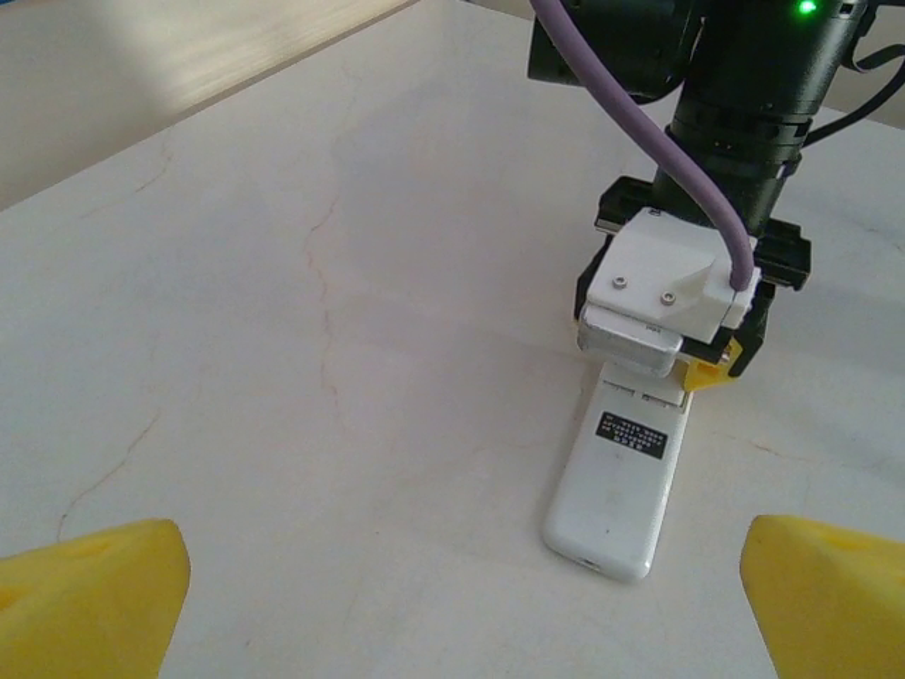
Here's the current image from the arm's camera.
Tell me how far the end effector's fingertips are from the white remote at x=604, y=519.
About 8.3 inches straight-line.
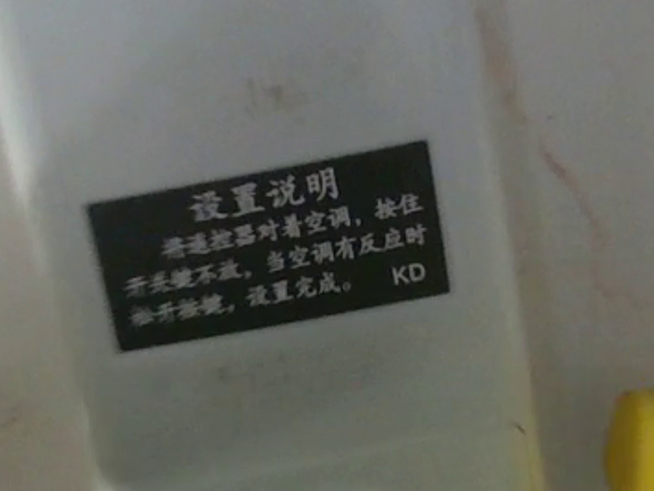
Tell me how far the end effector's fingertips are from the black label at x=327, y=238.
About 1.2 inches straight-line.
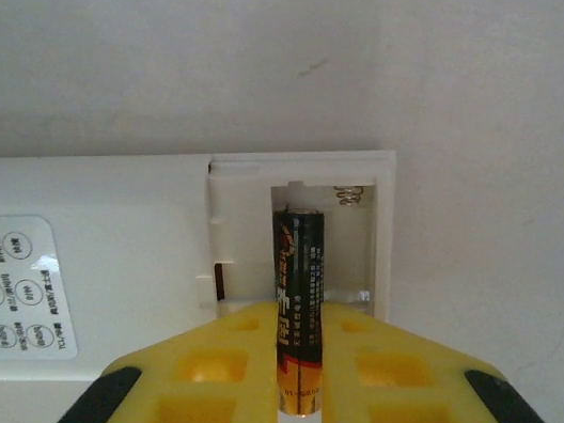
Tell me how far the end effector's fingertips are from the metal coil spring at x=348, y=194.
About 1.2 inches straight-line.
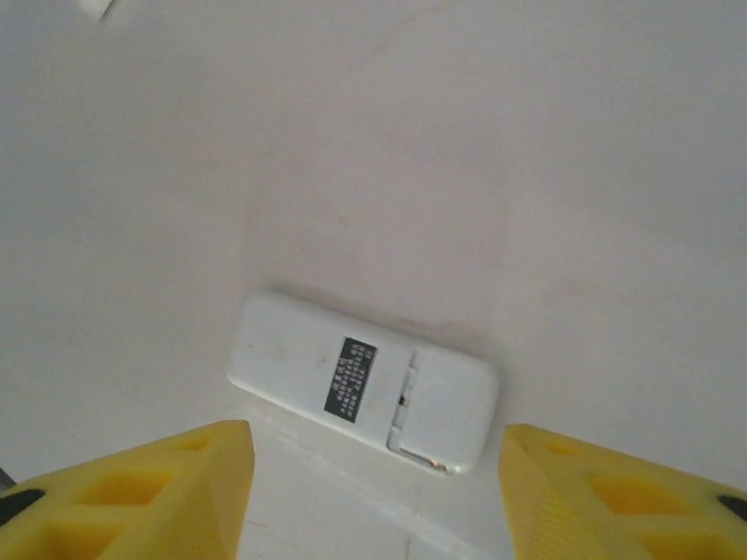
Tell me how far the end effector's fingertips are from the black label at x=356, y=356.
About 4.9 inches straight-line.
